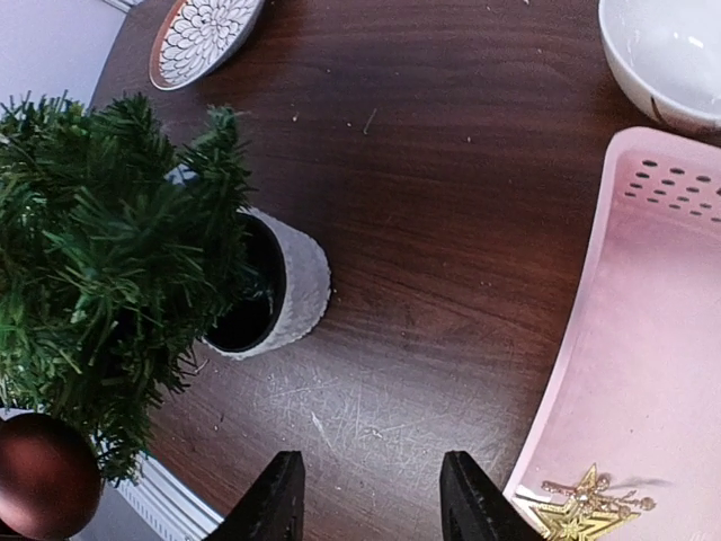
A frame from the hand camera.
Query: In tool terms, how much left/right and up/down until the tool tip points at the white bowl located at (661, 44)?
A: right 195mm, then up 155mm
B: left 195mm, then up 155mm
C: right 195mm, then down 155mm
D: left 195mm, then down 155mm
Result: A: right 195mm, then up 155mm
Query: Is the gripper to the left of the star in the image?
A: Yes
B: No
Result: A: Yes
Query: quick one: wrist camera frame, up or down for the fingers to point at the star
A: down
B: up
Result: A: down
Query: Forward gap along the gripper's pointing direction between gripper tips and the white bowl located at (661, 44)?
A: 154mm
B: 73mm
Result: A: 154mm
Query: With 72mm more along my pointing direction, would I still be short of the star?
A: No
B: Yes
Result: A: No
